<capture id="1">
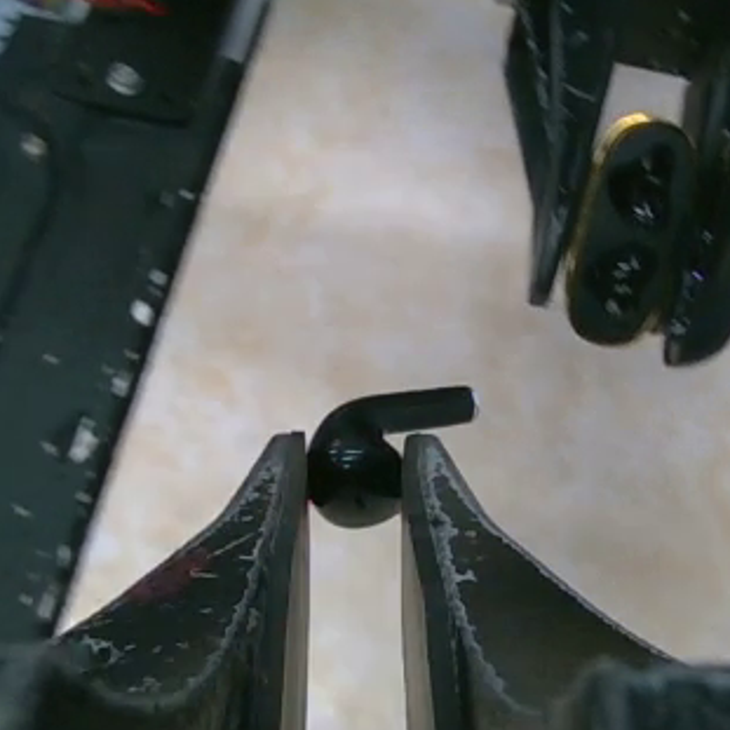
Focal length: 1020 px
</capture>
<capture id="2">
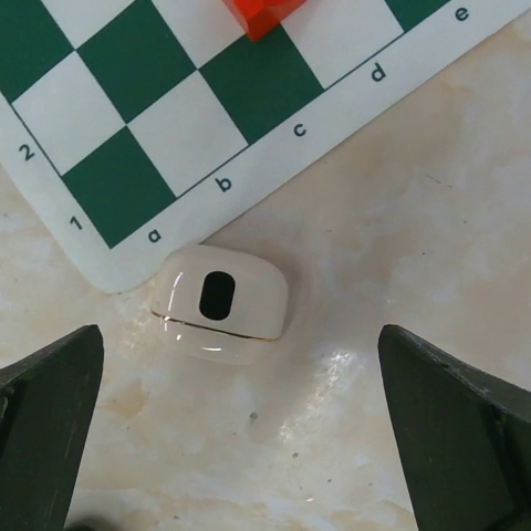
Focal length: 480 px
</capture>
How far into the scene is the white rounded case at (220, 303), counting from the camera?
Roughly 0.184 meters
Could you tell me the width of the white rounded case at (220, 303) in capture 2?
Roughly 0.053 meters
